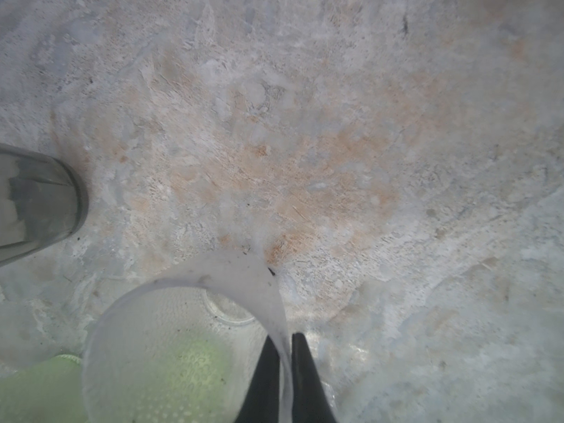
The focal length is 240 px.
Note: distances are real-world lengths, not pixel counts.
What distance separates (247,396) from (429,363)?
0.15 metres

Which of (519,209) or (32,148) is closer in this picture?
(519,209)

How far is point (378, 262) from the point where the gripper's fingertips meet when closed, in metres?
0.09

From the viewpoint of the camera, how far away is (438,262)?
0.15 metres

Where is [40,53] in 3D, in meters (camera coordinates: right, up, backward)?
(-0.159, 0.098, -0.158)

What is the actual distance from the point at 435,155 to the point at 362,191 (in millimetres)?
47

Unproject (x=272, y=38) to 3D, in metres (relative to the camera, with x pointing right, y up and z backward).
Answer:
(-0.006, 0.097, -0.142)

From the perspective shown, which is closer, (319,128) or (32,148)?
(319,128)

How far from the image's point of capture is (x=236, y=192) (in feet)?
0.51

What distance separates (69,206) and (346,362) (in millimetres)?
204

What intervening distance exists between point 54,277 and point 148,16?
0.599 ft

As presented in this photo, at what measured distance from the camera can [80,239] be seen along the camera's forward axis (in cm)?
17.1

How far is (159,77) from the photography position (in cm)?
15.2

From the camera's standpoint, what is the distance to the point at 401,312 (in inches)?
6.04

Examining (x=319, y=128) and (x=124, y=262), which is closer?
(x=319, y=128)

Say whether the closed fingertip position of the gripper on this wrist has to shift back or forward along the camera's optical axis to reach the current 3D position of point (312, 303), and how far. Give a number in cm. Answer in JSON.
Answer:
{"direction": "forward", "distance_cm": 6.5}

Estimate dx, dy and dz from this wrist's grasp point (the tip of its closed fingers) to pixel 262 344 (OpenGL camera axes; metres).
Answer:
(-0.012, -0.021, -0.041)

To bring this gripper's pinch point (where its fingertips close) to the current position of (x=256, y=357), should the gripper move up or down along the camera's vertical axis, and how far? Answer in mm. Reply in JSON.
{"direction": "down", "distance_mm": 24}

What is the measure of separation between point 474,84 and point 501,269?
10.5cm

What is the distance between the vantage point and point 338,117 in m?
0.14

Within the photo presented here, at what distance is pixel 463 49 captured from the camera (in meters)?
0.13

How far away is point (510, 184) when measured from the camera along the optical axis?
0.452ft

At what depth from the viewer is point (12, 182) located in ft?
0.40

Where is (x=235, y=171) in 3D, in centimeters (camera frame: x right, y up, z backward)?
(-3.0, 2.4, -15.4)

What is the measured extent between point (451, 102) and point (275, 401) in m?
0.16
